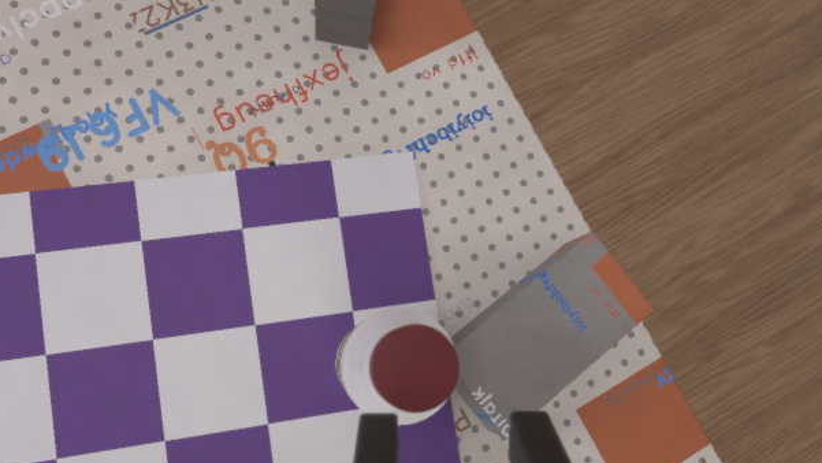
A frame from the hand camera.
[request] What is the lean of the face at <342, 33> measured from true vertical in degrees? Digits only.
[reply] 0
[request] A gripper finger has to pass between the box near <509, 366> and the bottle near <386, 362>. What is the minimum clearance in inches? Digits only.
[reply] 0.2
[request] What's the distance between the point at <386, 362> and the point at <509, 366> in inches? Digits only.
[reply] 4.8
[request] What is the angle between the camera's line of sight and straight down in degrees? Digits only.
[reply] 14
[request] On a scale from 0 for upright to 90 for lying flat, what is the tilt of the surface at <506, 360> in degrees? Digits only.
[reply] 90
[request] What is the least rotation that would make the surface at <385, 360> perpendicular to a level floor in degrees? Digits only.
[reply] 90
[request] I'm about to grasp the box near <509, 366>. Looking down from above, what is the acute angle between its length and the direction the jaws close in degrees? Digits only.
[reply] 38
